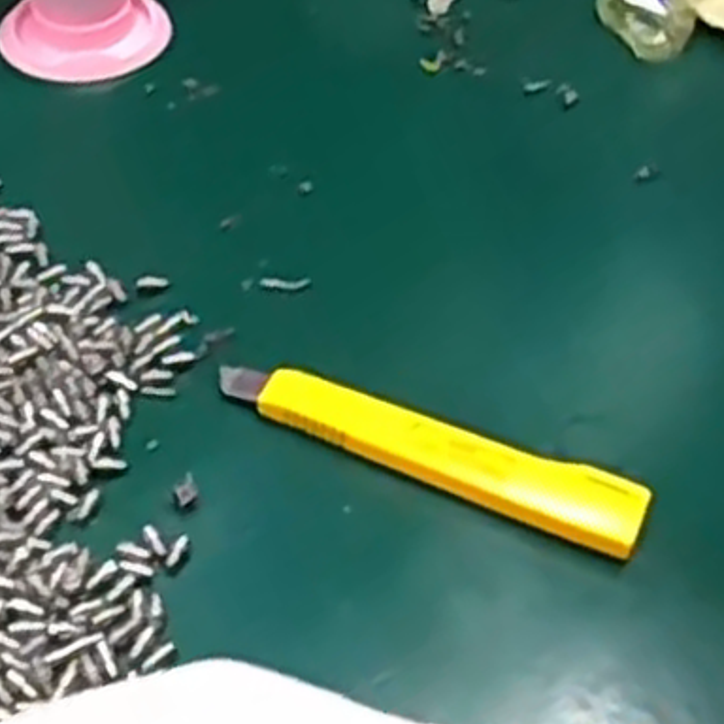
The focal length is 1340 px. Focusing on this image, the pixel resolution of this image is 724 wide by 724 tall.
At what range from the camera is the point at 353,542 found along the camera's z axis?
1.247ft

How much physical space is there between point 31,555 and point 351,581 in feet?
0.29

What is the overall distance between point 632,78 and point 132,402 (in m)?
0.25

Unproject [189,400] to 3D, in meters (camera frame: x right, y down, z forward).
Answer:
(-0.052, 0.012, 0.403)

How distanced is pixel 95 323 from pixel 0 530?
0.264 feet

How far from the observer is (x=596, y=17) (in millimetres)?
533

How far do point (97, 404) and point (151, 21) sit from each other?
0.19m

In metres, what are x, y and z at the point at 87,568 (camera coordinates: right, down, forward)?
(-0.075, 0.056, 0.361)

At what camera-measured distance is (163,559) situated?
1.203 feet

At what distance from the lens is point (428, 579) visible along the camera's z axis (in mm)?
376

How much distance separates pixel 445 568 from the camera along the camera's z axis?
1.240 feet

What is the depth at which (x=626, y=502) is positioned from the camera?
38.1 centimetres

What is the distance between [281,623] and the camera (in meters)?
0.36

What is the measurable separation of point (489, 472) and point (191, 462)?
0.09 meters

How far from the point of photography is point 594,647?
373 millimetres

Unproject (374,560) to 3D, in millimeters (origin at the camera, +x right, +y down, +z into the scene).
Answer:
(3, 56, 378)

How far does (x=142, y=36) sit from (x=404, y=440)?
219mm

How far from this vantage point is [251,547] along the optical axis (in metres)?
0.38
